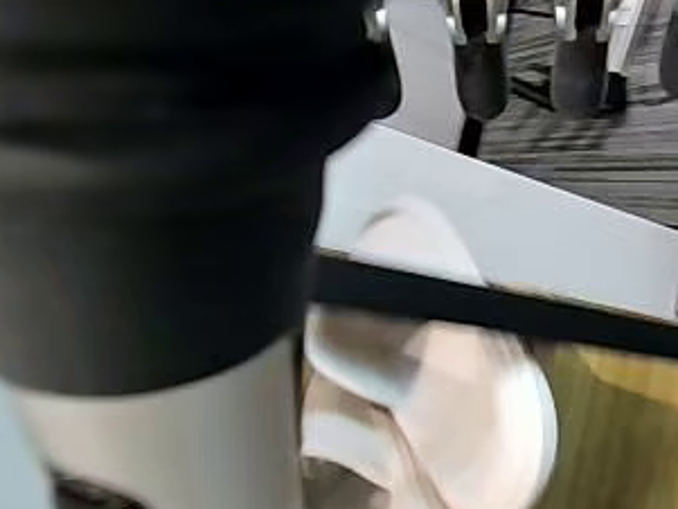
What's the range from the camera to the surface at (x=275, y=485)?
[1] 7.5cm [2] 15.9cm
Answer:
1
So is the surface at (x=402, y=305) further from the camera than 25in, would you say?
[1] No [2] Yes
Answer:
1
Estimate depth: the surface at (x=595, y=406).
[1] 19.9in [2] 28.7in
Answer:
1
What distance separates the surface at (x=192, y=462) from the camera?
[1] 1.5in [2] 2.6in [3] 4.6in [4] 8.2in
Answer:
2
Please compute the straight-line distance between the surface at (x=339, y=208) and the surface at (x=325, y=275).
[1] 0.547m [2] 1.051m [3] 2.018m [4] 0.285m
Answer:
4
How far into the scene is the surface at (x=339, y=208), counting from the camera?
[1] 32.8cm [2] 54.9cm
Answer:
2
